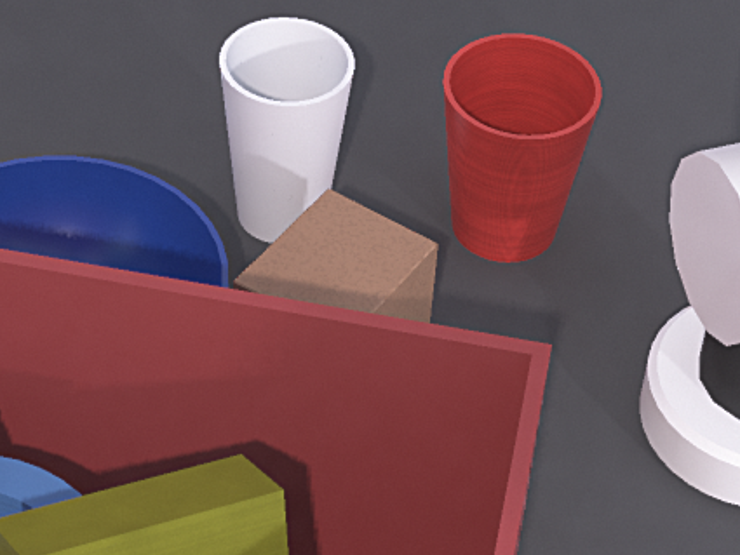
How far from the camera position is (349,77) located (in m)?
1.103

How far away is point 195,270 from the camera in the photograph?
3.620ft

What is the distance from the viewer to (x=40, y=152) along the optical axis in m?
1.205

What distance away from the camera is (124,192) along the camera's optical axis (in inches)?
44.19

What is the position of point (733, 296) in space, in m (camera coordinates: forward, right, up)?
(0.980, 0.158, -0.008)

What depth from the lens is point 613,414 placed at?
1099 mm

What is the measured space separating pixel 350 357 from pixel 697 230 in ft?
0.605

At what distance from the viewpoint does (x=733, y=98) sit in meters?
1.267

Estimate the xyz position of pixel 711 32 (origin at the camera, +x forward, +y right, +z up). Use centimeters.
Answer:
(130.6, 19.7, 14.2)

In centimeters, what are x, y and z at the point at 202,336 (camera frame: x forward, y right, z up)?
(92.4, -6.8, -2.4)

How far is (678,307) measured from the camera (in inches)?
45.35

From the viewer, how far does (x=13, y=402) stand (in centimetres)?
97.7

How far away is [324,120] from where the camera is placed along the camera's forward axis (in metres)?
1.104
